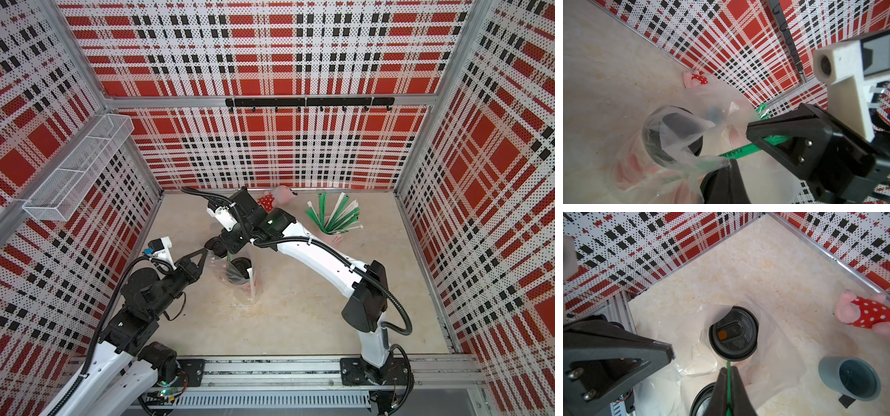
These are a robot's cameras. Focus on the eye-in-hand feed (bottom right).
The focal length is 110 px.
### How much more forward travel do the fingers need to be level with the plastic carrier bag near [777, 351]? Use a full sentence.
Along the tool axis, the plastic carrier bag near [777, 351] sits beyond the tool tip by 19 centimetres.

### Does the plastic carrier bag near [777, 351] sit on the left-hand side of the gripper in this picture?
No

